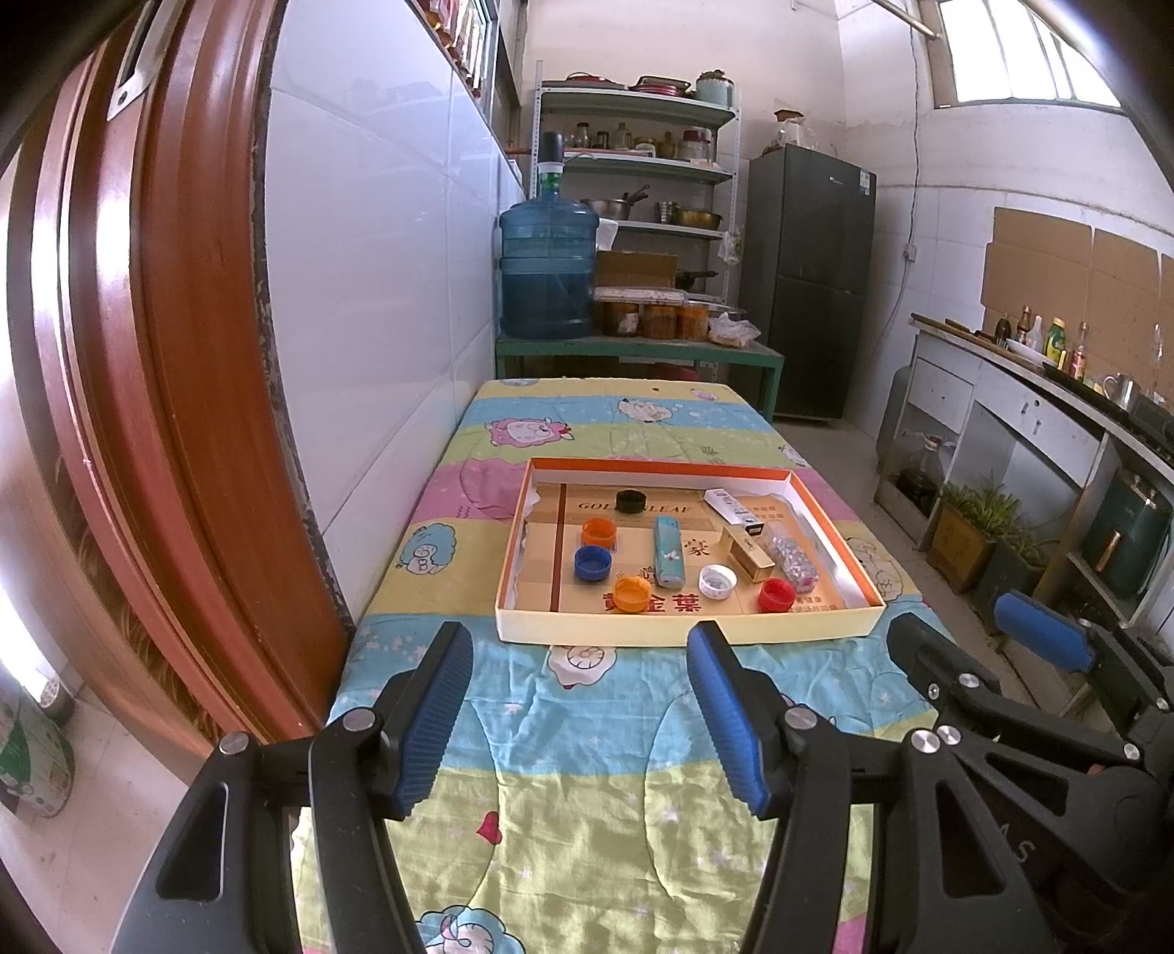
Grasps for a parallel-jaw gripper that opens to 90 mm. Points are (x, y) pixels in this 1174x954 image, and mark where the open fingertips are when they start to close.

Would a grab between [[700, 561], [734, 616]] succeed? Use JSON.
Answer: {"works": true}

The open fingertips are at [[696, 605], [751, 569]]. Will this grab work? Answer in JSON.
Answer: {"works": false, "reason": "blocked"}

